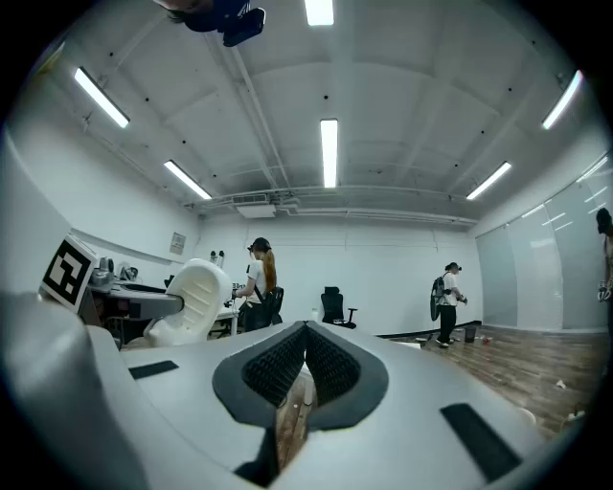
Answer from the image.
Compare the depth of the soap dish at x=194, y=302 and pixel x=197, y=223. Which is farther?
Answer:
Pixel x=197, y=223.
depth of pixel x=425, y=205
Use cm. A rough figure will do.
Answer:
About 318 cm.
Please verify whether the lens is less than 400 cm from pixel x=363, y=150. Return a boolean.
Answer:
True
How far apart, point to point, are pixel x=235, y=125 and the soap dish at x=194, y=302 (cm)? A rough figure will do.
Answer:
About 282 cm.
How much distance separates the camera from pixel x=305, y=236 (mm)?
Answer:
About 3476 mm.
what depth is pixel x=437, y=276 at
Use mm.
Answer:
About 2851 mm.
